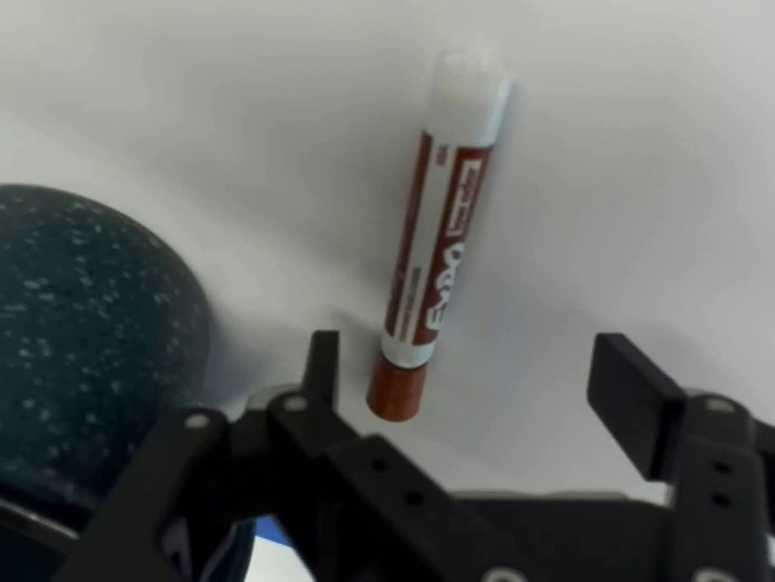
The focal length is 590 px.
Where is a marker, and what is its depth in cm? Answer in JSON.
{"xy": [471, 90], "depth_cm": 14.0}
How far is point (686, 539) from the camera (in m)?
0.07
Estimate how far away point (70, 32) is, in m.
0.14
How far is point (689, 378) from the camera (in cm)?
21.4
